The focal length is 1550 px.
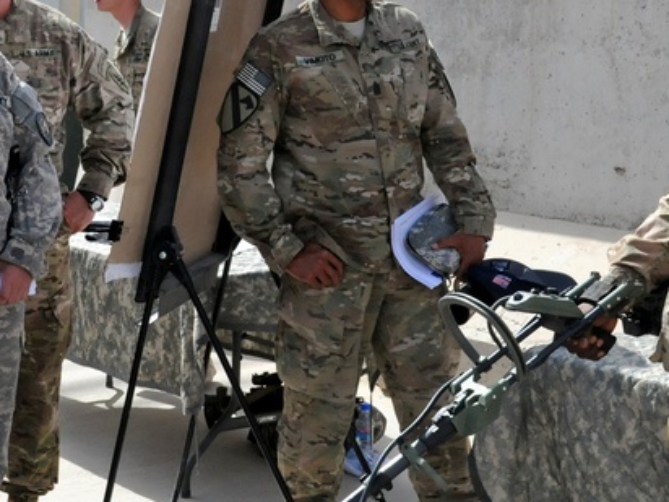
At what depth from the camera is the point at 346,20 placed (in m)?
4.51

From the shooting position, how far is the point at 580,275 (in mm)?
8645

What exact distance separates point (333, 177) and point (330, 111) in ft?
0.63

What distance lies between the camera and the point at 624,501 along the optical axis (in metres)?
3.96

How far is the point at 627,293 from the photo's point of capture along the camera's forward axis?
3561mm

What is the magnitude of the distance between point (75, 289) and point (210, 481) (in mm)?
1183

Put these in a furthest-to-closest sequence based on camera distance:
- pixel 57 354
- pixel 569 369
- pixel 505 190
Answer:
pixel 505 190 → pixel 57 354 → pixel 569 369

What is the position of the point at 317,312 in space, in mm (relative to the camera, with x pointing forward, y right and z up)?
(4488, -50, -179)

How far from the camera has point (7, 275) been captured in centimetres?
399

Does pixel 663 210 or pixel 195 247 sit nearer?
pixel 663 210

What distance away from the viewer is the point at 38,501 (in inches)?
205

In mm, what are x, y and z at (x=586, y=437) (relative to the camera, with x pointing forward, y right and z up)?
(4057, 663, -491)

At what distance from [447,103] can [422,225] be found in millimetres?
412

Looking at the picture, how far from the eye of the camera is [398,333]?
15.0 feet

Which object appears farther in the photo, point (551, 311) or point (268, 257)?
point (268, 257)

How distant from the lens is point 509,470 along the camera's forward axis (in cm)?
429

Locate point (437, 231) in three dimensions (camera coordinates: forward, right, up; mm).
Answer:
(4480, 298, 56)

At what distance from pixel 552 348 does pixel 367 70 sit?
4.67 feet

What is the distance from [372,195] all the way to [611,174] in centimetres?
484

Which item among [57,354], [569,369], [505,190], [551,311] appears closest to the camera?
[551,311]

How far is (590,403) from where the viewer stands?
13.3 ft

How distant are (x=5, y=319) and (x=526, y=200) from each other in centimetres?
597

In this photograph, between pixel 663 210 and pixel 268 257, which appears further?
pixel 268 257
